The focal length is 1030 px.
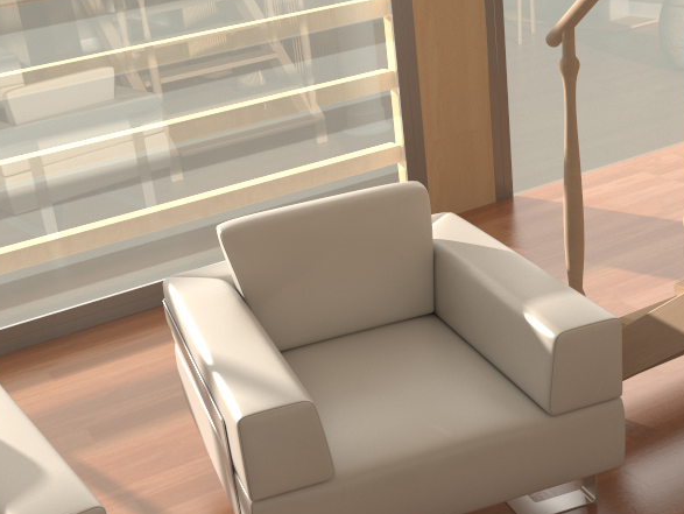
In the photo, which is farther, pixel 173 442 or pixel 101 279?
pixel 101 279

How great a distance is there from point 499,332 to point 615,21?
2.88m

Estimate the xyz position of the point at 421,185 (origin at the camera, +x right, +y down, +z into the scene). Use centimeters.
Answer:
(21, -19, 282)

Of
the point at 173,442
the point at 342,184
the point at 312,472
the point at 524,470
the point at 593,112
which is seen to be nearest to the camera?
the point at 312,472

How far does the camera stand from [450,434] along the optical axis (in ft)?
7.46

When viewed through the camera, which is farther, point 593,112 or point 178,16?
point 593,112

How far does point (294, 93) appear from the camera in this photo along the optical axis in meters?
4.17

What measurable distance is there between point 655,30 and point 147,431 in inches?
127

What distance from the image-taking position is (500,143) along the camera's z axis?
4747 millimetres

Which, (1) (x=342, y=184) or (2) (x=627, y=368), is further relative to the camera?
(1) (x=342, y=184)

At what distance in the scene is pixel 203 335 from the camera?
2438mm

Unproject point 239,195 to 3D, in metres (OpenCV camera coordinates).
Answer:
(-0.42, -0.25, 4.17)

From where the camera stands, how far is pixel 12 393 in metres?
3.55

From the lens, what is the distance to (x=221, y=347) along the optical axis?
2358 millimetres

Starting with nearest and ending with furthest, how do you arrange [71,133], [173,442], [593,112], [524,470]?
[524,470], [173,442], [71,133], [593,112]

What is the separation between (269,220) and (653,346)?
3.34 ft

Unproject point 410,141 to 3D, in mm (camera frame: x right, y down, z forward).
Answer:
(296, -498, 4506)

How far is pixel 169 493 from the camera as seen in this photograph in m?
2.86

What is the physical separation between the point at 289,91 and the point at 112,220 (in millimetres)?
879

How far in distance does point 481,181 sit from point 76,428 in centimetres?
228

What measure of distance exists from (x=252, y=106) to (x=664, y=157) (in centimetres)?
219

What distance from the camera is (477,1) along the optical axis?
14.7ft

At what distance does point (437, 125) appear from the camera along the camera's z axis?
4.55 metres
